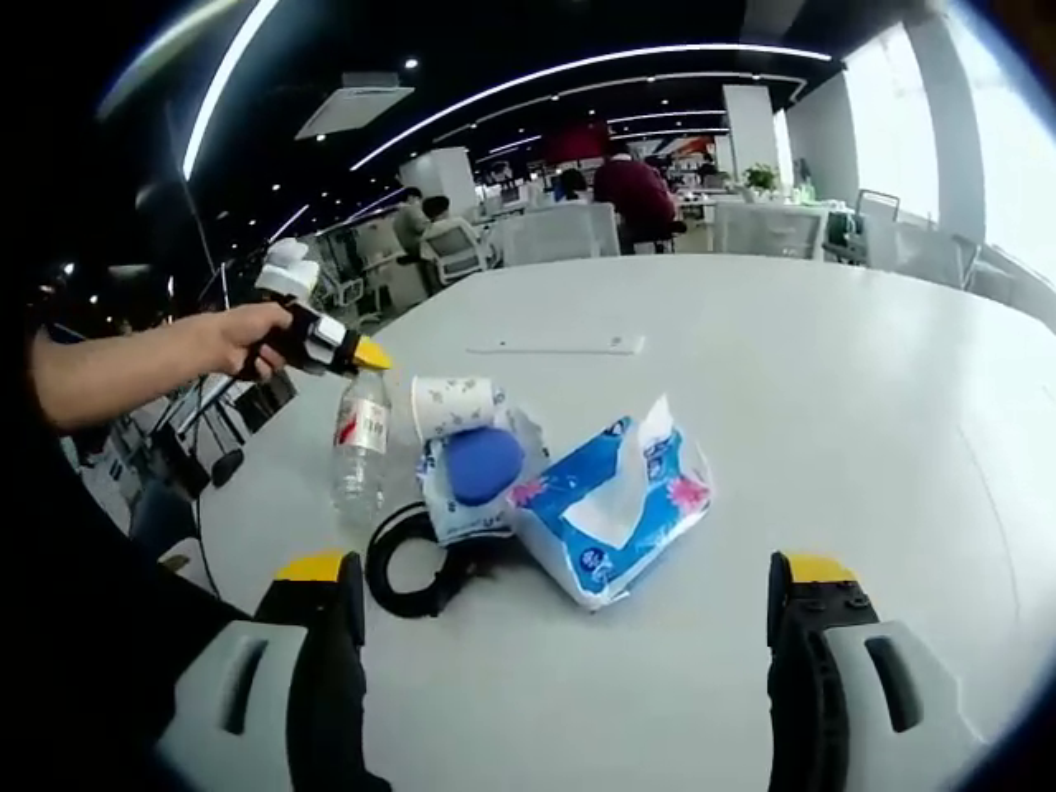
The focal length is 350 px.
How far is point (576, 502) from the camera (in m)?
0.21
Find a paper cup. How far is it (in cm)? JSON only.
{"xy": [449, 405], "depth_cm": 35.0}
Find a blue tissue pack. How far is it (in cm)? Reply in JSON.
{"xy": [614, 502], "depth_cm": 20.4}
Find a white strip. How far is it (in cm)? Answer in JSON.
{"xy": [434, 116], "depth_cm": 327.2}
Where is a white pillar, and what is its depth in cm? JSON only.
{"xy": [441, 172], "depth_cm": 435.4}
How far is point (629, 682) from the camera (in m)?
0.16
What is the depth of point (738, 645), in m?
0.16
